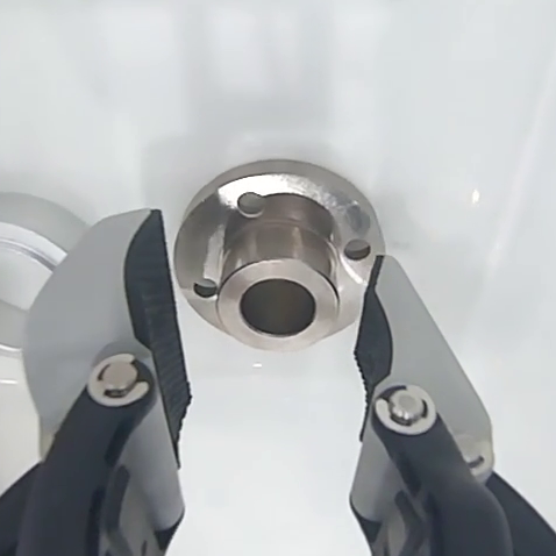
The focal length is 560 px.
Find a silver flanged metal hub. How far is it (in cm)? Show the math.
Position in the image: (283, 230)
Endpoints: (242, 342), (310, 164)
Apparent span = sqrt((310 - 242)^2 + (342 - 164)^2) = 191 px
True span ≈ 4.6 cm
Depth = focal length * true span / apparent span = 560 * 4.6 / 191 = 13.5 cm
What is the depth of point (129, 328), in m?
0.09
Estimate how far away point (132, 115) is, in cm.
13.0
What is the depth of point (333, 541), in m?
0.24
